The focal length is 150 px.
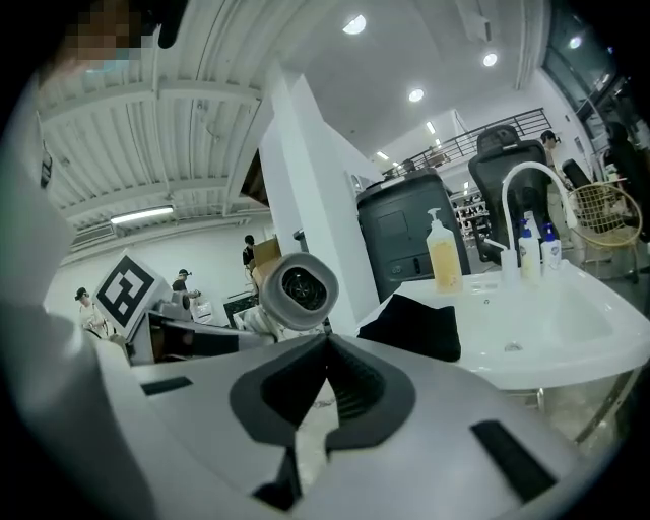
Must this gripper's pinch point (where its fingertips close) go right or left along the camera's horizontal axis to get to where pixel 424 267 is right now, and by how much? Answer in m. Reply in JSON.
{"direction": "right", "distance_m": 0.516}

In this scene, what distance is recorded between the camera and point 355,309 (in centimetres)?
73.3

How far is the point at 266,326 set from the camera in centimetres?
14.6

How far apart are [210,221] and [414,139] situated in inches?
269.10

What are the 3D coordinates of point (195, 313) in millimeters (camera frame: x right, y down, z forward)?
(-3002, 1205, 2752)

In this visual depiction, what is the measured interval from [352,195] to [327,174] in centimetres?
20.6

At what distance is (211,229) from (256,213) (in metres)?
1.223

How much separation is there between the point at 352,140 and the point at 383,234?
5398 mm

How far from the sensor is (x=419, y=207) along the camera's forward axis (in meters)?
0.703

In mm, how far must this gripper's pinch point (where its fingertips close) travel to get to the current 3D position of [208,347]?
106

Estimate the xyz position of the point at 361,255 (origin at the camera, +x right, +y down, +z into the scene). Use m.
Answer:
(0.183, -0.027, 0.828)

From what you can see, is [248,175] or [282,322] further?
[248,175]

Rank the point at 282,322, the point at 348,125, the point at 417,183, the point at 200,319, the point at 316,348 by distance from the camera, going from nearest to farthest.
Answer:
the point at 316,348 < the point at 282,322 < the point at 417,183 < the point at 200,319 < the point at 348,125

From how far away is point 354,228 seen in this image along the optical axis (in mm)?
832

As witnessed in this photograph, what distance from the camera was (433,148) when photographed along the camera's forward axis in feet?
12.733

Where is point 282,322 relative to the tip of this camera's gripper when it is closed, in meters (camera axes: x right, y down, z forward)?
(-0.028, -0.004, 0.008)

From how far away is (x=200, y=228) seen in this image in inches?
122.32

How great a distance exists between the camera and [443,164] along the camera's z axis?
3816 mm

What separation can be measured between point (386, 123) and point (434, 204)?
17.729 feet

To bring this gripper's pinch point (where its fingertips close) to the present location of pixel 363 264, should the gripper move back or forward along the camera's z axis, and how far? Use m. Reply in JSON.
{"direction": "forward", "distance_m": 0.719}

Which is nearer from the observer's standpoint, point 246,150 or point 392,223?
point 392,223

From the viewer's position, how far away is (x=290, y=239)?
1578 millimetres

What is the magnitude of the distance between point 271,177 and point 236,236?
2.722m

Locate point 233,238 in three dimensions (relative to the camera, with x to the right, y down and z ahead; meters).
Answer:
(-2.445, -0.576, 3.588)

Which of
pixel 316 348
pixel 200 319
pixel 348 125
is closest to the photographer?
pixel 316 348

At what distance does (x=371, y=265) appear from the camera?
3.060ft

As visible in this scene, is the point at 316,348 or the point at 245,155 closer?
the point at 316,348
